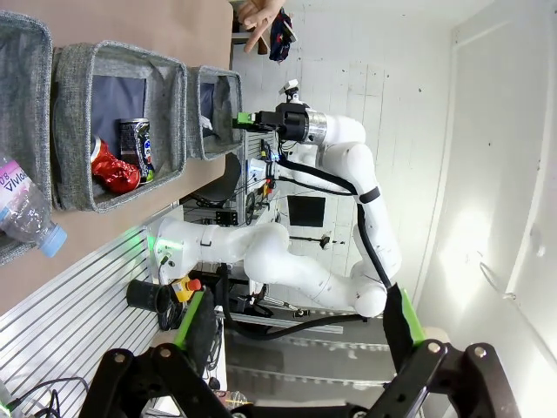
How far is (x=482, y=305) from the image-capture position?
7.848 ft

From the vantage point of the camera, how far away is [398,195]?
11.974 ft

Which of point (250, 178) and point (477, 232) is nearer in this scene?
point (250, 178)

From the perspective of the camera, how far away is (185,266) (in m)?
0.947

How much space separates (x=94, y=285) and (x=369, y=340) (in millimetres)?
3801

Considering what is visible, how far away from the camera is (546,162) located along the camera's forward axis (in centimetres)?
162.5

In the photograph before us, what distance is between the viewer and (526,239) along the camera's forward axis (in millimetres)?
1833

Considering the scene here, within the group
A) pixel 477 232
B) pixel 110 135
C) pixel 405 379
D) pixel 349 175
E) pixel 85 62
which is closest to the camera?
pixel 405 379

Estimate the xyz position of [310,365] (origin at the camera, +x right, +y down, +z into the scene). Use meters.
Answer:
(0.338, 1.777, 3.409)

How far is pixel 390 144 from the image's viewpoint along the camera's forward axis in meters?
3.484

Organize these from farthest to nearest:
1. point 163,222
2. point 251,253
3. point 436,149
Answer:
point 436,149 > point 163,222 > point 251,253

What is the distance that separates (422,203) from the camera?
364.0 cm

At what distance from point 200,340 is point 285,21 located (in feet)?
8.988

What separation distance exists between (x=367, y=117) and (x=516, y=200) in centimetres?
193.5

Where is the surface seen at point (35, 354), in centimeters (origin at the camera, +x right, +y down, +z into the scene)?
(-47.2, 27.0, 42.6)

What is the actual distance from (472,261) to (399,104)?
1.921 m

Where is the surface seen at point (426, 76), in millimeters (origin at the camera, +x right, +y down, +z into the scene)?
(1699, -1607, 3177)

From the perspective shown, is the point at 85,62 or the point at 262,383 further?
the point at 262,383

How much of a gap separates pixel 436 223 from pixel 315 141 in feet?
11.408

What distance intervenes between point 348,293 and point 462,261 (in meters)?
2.727

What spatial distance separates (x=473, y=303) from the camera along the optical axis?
2.559 m

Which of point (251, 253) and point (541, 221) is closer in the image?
point (251, 253)

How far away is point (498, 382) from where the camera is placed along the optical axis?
7.3 cm
